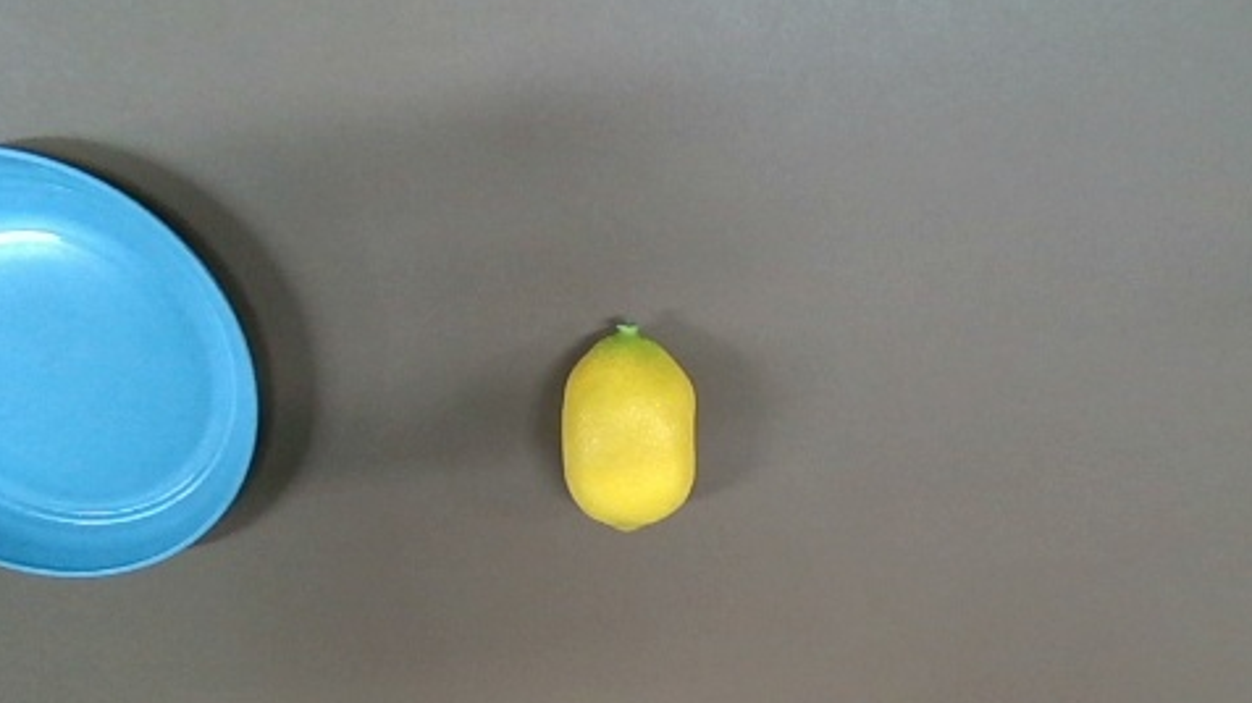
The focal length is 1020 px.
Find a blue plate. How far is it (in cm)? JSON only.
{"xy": [59, 418], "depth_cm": 46.8}
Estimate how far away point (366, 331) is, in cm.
46.3
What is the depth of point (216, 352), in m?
0.46
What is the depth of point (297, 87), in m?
0.42
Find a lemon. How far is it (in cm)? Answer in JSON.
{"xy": [631, 405], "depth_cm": 42.2}
